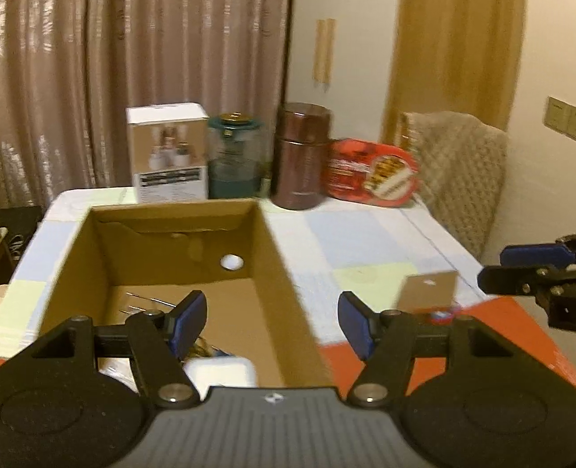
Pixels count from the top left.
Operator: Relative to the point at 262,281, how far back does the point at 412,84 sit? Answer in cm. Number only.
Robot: 29.9
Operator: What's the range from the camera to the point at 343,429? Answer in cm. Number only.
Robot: 5.2
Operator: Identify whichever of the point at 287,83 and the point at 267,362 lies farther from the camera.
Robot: point at 287,83
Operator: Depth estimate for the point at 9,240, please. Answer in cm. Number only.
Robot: 107.7
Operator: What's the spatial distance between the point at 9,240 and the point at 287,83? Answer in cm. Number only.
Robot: 141.8
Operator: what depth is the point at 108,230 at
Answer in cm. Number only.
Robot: 37.5
